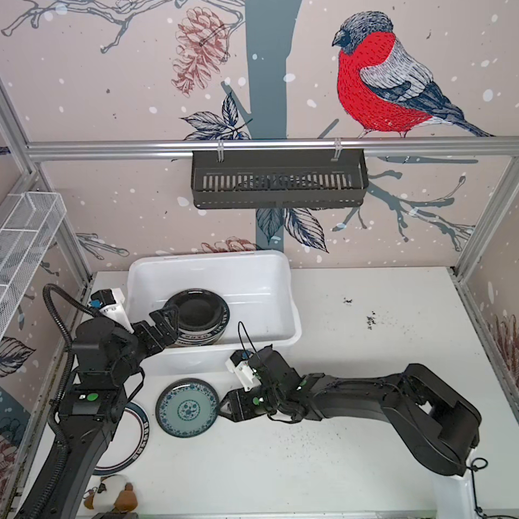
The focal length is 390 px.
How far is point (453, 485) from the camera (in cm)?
56.2
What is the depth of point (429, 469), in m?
0.547
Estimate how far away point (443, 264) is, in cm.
127.7
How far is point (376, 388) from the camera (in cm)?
58.2
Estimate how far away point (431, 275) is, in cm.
124.3
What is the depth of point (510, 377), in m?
1.054
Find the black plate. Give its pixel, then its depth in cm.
(205, 305), 111.4 cm
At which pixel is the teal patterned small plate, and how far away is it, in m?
(187, 407), 0.951 m
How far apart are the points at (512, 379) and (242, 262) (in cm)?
78.4
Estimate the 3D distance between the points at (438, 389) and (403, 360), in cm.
51.6
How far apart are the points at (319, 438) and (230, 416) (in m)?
0.221
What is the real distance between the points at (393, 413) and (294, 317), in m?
0.452
